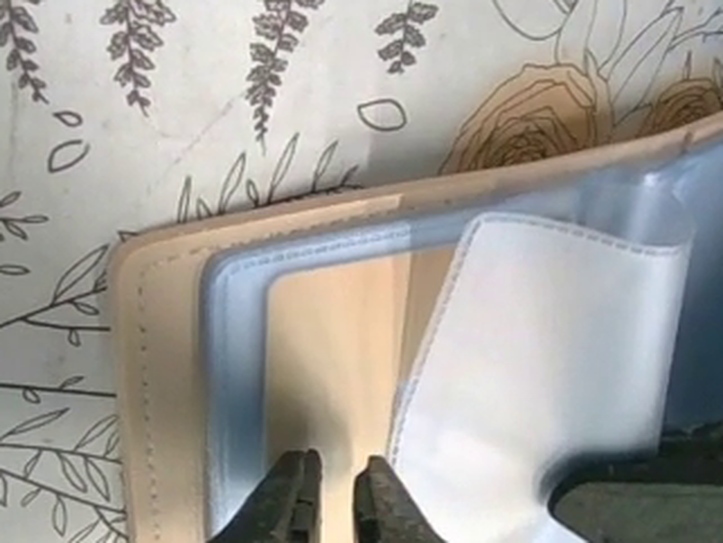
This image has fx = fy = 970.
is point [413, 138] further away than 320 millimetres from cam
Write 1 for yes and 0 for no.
0

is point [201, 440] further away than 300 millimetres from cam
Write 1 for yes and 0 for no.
0

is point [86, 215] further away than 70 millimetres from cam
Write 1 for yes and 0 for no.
1

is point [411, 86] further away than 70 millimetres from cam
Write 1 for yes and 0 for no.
1

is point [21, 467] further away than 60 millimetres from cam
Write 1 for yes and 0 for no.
1

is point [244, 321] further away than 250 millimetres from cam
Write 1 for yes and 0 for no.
0

